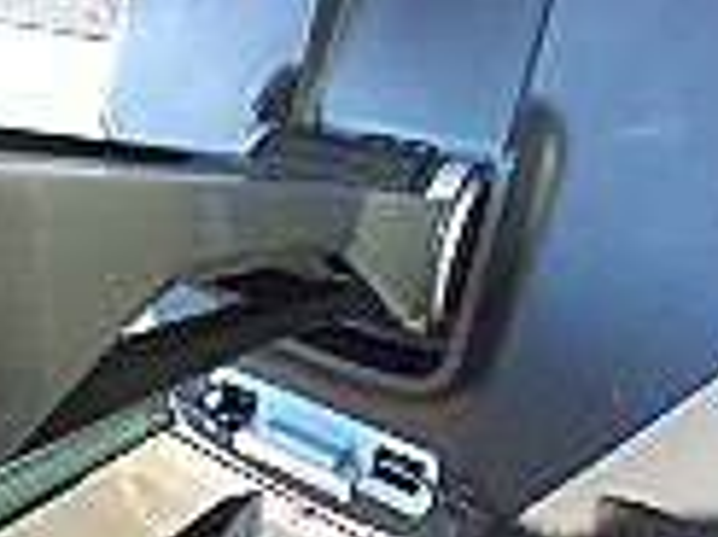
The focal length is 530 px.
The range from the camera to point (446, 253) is 34.6 cm.
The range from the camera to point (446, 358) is 40.0 cm.
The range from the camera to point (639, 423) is 38.1 cm.
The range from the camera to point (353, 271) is 27.9 cm.
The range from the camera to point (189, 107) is 52.5 cm.
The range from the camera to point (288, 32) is 48.1 cm.
